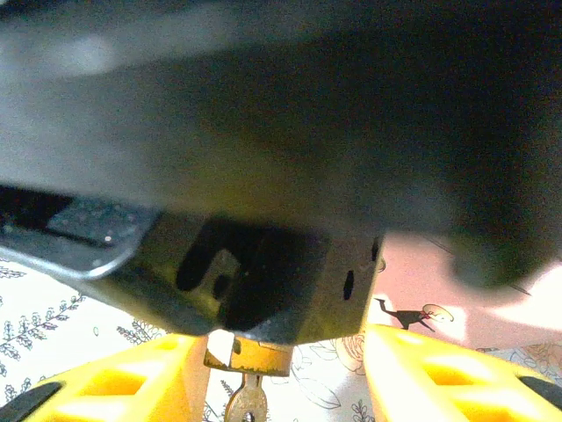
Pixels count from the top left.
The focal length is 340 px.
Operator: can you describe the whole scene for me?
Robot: a big dark part of the gripper or its mount blocks most of the upper view, with two bright yellow fingers reaching in at the bottom. between the fingers is a brass-coloured thing that looks like a padlock with a key in it. underneath is white fabric with leafy line drawings, and there's a pink area with a dark bird-like figure on the right.
Operator: what depth is the slim metal key at pixel (247, 407) at
(Unit: cm) No need to be exact. Digits only.
Robot: 8
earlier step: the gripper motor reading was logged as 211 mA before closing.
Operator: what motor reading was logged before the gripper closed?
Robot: 211 mA
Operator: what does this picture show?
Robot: a close-up from a gripper with yellow fingers around what looks like a brass padlock and key, over a white cloth with plant drawings.
Operator: Estimate how far from the lens pixel (358, 325) is. (Unit: cm) No need to be exact. Digits only.
Robot: 7
